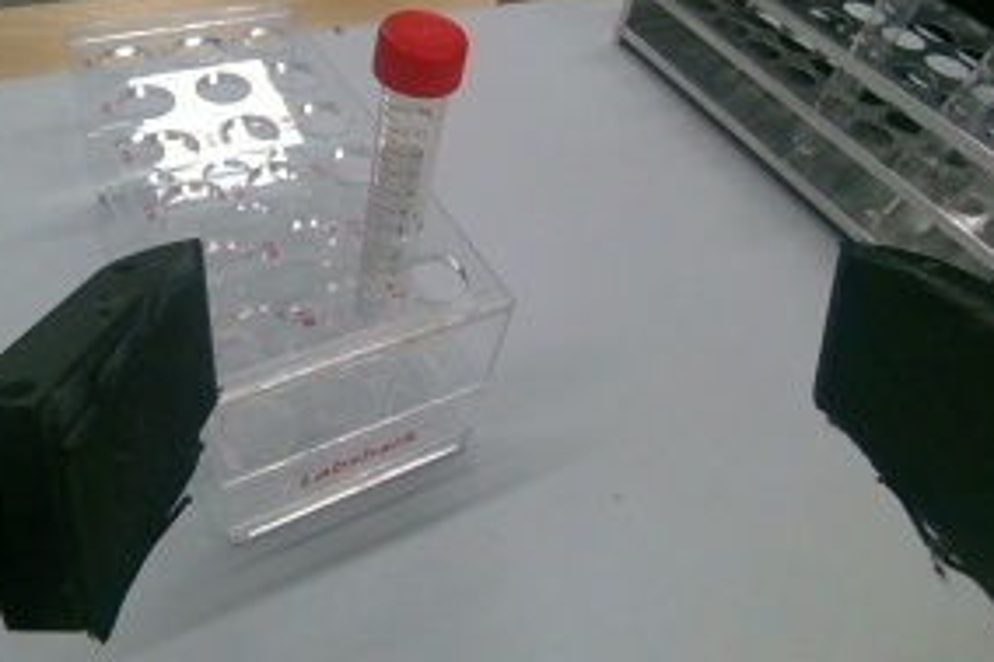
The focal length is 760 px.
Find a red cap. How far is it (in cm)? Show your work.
Location: (418, 40)
Endpoints: (376, 54), (463, 54)
Size in pixels = 463 - 376 = 87 px
True size ≈ 2.0 cm
Distance from the camera = focal length * true size / size in pixels = 760 * 2.0 / 87 = 17.5 cm
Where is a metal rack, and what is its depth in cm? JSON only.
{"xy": [743, 64], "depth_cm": 36.8}
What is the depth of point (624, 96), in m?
0.407
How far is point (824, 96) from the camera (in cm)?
34.3
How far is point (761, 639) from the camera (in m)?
0.216
